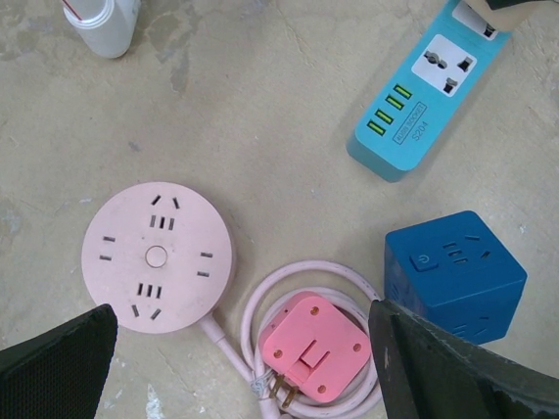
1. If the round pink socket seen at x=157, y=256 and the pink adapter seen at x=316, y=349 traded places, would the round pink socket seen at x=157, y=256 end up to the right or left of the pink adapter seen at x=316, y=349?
right
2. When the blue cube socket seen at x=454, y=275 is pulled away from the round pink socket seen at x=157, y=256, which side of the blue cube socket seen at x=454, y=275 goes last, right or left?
left
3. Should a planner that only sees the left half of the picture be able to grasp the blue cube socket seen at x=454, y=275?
no
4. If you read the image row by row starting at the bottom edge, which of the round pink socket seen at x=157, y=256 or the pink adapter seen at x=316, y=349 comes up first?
the pink adapter
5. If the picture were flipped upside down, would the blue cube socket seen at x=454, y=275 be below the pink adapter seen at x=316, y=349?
yes
